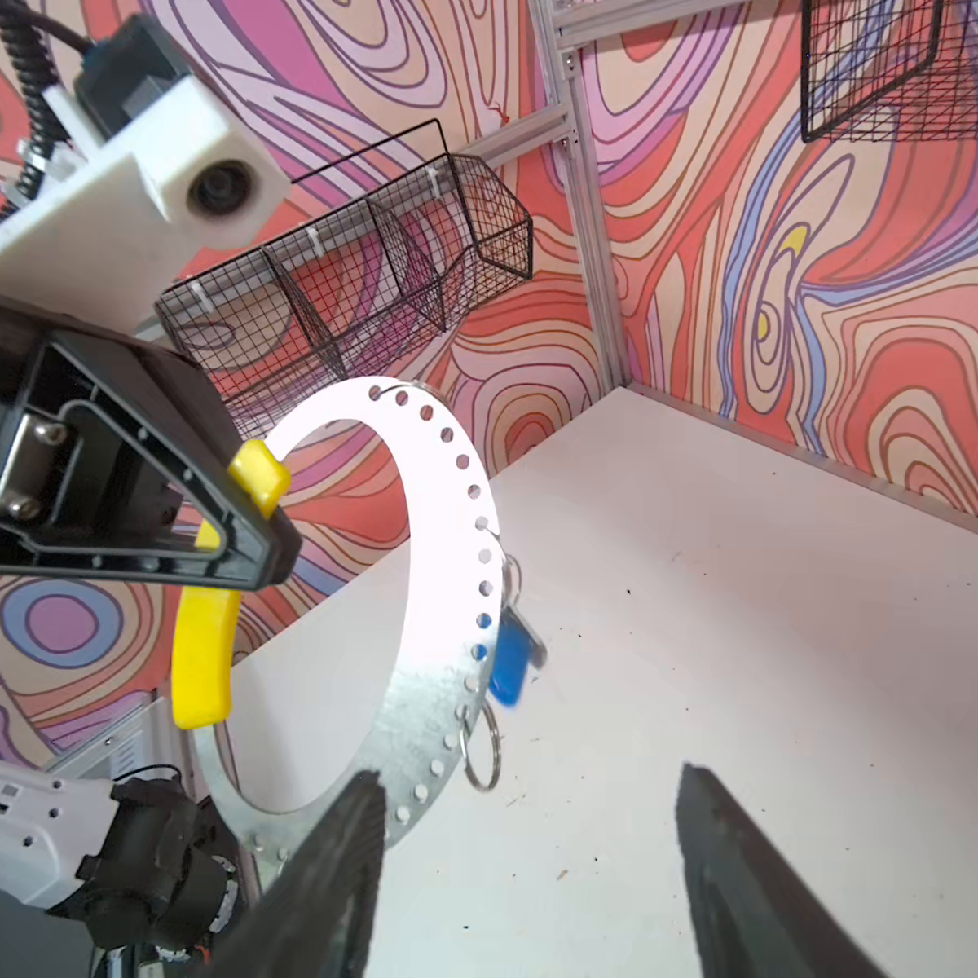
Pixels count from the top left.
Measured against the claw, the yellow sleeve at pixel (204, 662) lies left.
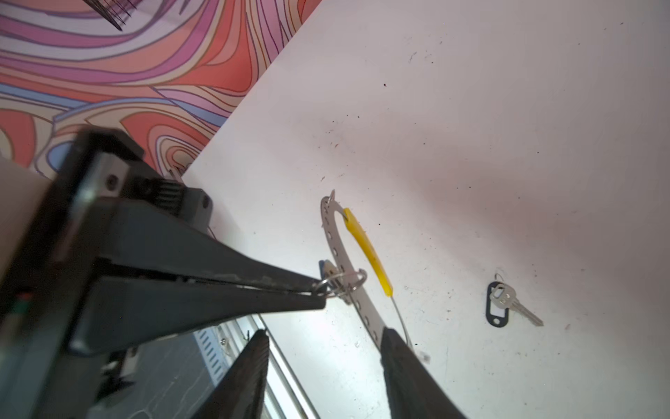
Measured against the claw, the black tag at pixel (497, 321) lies right.
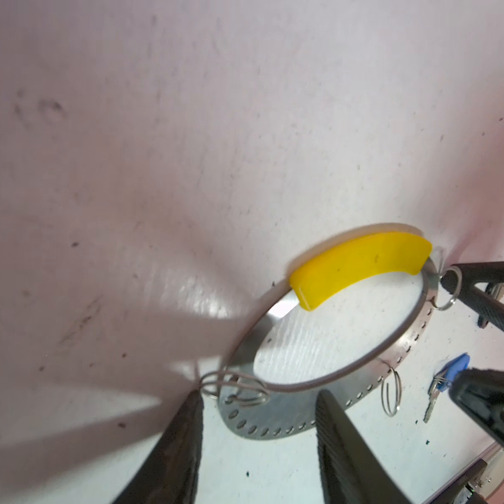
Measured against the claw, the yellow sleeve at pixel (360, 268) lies right.
